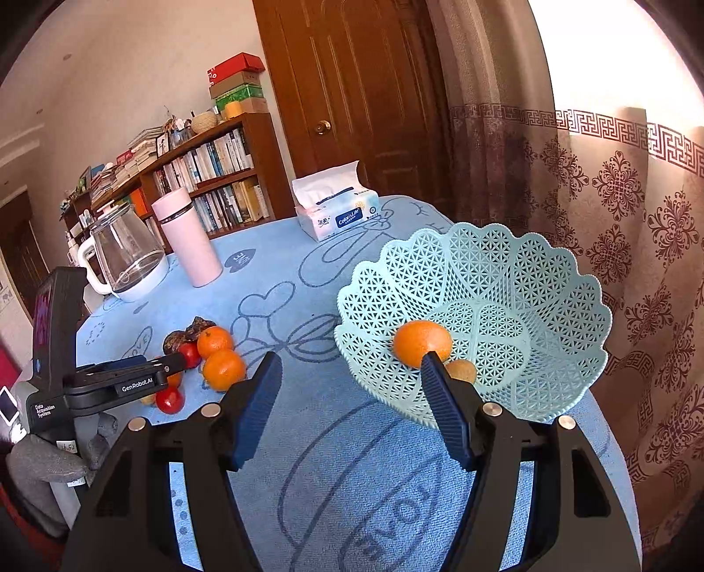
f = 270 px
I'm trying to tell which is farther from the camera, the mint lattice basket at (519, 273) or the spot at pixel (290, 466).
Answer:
mint lattice basket at (519, 273)
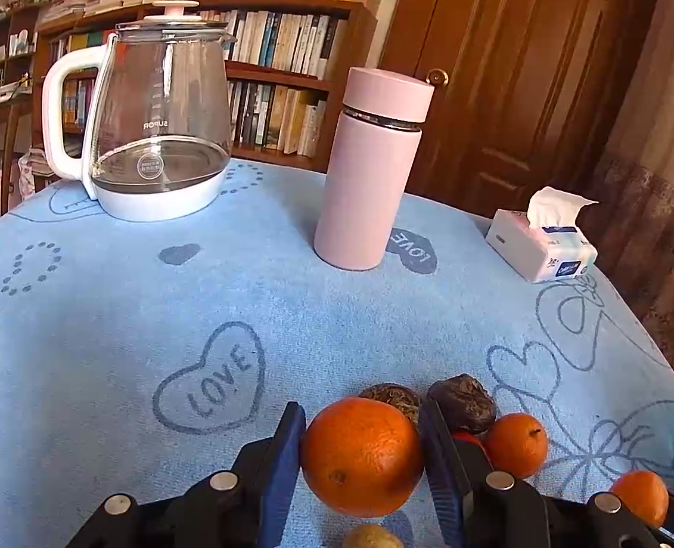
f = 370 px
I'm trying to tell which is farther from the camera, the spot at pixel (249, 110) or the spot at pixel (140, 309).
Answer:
spot at pixel (249, 110)
